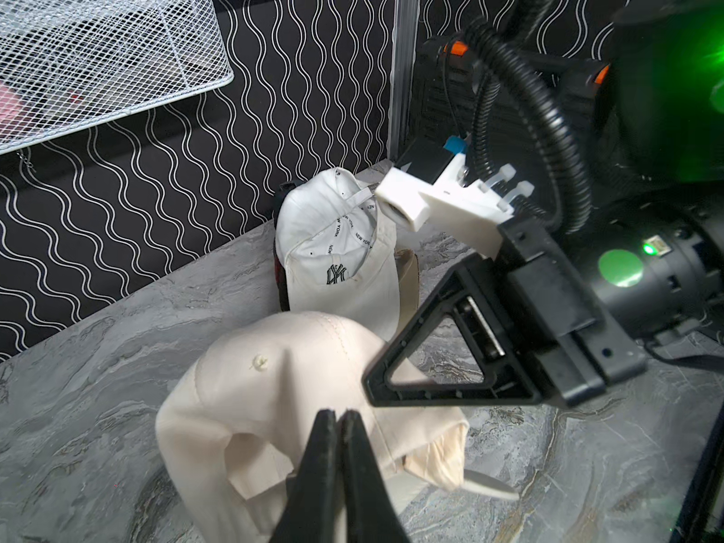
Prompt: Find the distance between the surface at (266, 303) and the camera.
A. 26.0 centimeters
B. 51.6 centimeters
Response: B

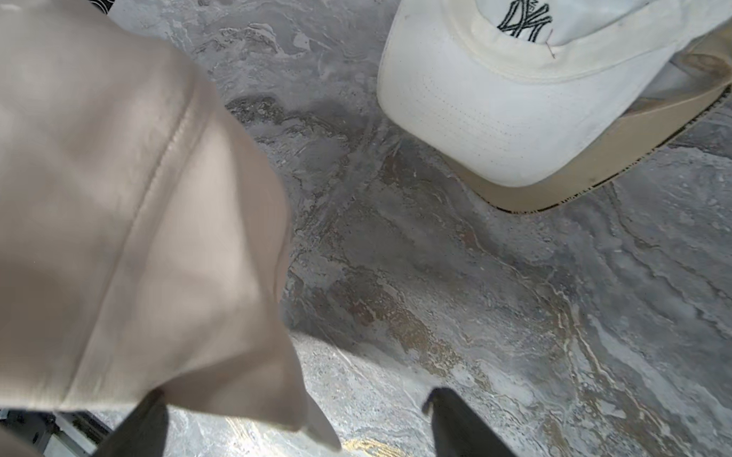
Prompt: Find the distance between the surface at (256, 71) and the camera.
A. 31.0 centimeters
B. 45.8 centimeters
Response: B

